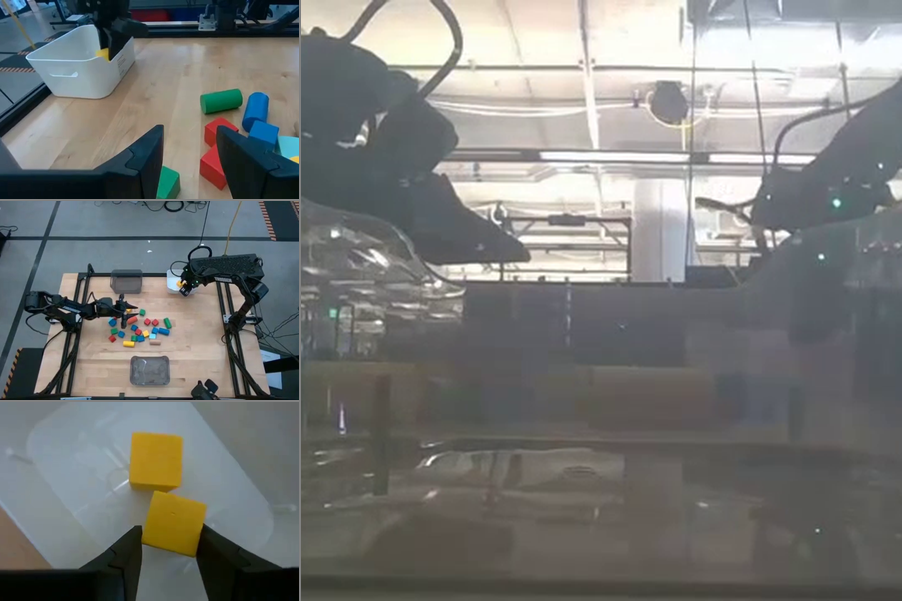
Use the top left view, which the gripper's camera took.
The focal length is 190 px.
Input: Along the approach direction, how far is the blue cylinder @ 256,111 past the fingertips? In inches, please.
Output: 5.4
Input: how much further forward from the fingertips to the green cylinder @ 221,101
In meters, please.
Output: 0.169
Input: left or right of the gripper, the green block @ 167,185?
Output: left
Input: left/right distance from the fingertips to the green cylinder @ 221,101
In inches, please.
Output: right by 2.4
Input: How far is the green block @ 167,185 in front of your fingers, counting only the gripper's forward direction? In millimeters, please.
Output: 42
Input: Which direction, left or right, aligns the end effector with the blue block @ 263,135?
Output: right
